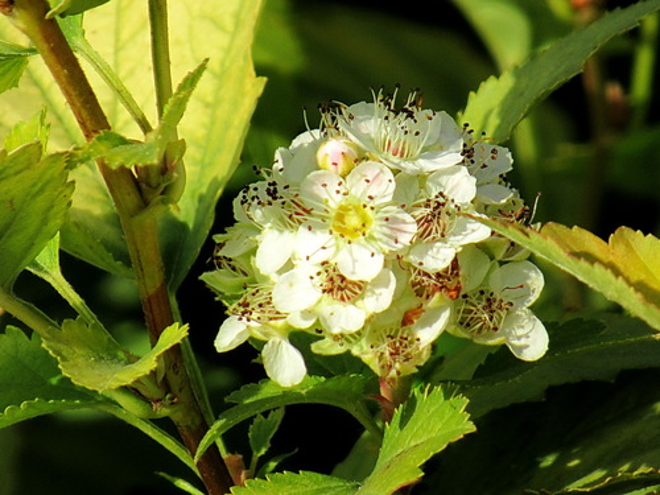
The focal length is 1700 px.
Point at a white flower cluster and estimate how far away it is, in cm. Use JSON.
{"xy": [376, 246], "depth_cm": 18.0}
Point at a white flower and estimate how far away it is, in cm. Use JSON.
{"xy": [403, 133], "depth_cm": 18.8}
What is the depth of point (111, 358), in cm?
18.2
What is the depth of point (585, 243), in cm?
17.2
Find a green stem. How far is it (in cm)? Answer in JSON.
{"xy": [152, 433], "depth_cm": 19.1}
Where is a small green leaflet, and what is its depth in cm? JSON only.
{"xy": [293, 395], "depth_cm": 18.1}
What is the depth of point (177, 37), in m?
0.216
